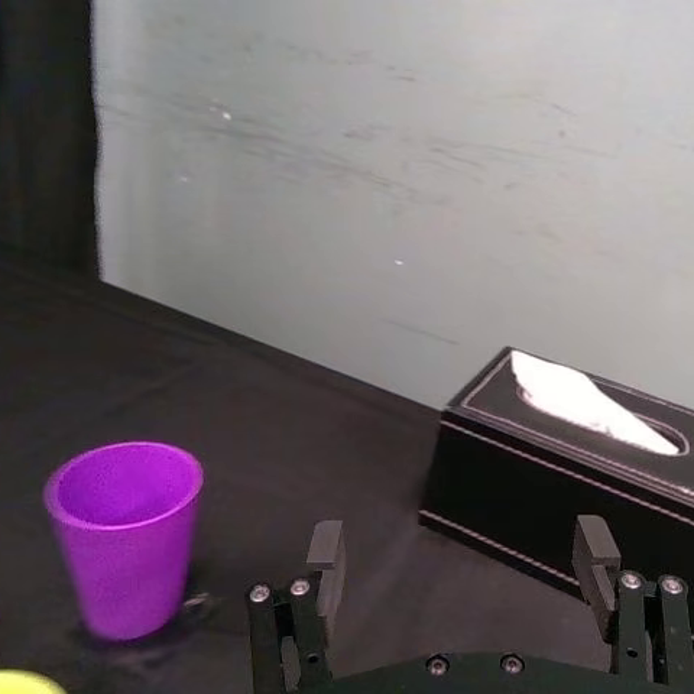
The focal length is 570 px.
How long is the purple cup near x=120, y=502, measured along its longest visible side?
approximately 9.4 cm
